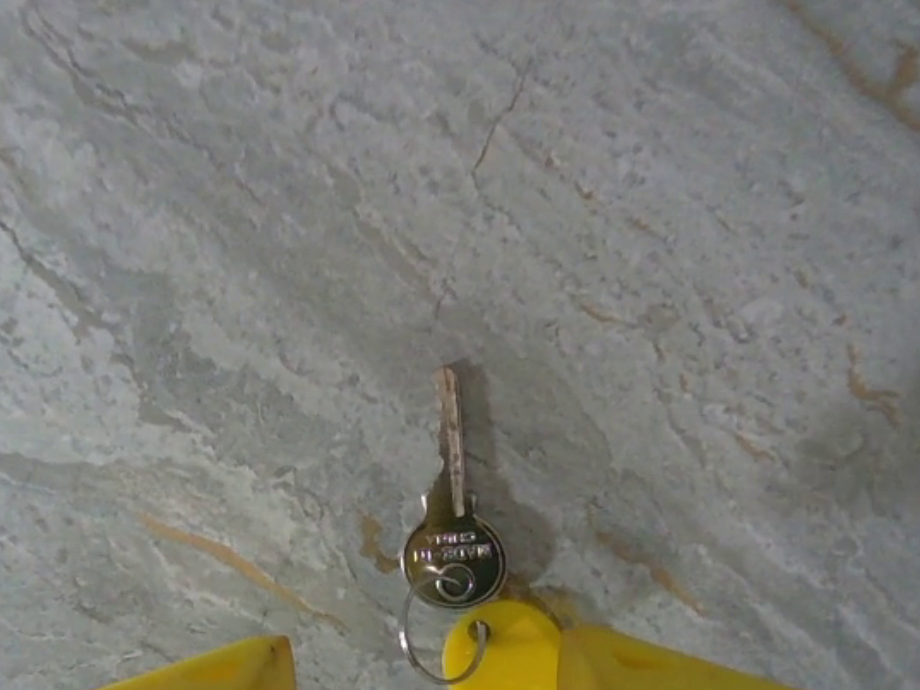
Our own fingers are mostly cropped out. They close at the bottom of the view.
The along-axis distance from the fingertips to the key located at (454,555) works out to 25 millimeters.
